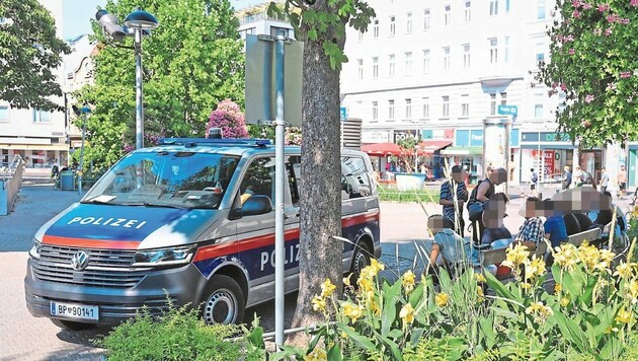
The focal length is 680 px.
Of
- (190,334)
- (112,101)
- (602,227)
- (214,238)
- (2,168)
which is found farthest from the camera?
(112,101)

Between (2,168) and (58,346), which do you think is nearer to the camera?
(58,346)

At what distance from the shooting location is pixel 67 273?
5.99 metres

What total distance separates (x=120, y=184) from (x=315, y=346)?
4238 mm

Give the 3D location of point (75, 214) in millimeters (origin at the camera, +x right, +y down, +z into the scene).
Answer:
(-2327, 324, 6465)

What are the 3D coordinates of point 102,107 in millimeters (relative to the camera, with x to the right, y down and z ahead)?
(-10935, -3662, 34219)

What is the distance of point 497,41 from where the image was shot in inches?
1786

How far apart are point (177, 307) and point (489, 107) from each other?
42558mm

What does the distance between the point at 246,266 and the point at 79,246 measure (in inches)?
61.8

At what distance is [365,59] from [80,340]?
5025 centimetres

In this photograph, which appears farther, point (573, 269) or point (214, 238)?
point (214, 238)

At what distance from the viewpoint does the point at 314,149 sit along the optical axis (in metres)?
4.90

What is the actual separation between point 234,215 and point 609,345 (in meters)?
4.00

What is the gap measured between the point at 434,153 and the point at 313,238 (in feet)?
151

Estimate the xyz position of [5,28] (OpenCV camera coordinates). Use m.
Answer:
(-16.18, -7.82, 34.94)

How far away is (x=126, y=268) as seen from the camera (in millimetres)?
5805

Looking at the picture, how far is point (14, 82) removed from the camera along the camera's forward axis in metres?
35.1

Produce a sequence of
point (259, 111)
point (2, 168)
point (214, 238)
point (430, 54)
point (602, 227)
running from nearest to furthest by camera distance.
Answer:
point (259, 111) → point (214, 238) → point (602, 227) → point (2, 168) → point (430, 54)

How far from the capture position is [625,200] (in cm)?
3073

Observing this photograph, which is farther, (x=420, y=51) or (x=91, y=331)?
(x=420, y=51)

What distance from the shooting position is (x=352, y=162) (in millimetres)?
9242

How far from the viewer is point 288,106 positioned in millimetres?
4590

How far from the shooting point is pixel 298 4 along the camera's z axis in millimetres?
4918
